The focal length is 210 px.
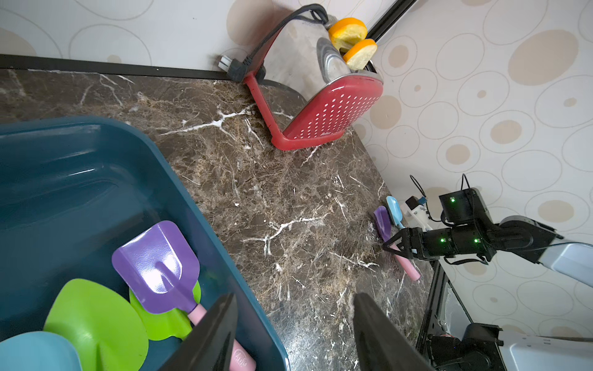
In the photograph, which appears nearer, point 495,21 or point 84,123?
point 84,123

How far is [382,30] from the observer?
2.119ft

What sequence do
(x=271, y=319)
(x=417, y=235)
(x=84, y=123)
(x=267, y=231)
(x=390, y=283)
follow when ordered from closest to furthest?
(x=84, y=123) < (x=271, y=319) < (x=267, y=231) < (x=417, y=235) < (x=390, y=283)

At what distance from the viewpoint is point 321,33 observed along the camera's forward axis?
0.365 m

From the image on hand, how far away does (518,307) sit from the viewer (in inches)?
25.28

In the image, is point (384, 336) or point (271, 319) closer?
point (384, 336)

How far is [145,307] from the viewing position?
0.215 meters

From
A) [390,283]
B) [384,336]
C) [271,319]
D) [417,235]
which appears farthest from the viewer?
[390,283]

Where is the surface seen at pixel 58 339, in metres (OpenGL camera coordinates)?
(-0.197, -0.120, -0.173)

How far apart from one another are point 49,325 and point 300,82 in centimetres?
40.7

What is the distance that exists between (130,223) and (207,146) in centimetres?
16.0

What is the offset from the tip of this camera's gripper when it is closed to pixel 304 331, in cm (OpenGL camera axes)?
(1.8, -17.3, -24.2)

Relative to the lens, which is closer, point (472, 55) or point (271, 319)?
point (271, 319)

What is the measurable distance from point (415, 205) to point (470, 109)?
31.5 centimetres

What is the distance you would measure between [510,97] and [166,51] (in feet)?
2.632

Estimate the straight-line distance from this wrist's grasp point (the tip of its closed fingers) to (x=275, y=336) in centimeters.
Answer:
17.8

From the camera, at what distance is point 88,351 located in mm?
189

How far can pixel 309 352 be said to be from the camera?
0.328 meters

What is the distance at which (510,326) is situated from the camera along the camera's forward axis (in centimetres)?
66.8

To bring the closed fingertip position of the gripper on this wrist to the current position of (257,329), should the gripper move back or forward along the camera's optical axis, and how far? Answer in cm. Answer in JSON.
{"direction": "forward", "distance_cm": 14.6}

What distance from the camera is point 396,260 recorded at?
584 millimetres

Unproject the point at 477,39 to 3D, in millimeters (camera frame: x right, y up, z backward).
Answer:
(479, 357, -541)

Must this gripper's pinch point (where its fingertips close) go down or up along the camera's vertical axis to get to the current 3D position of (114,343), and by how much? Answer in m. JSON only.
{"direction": "down", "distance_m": 0.091}

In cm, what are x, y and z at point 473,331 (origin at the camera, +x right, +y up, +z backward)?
(38.5, -29.4, -44.4)

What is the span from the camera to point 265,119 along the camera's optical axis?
43.4 cm

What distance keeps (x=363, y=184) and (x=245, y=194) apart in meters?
0.401

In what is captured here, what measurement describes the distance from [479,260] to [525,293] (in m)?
0.363
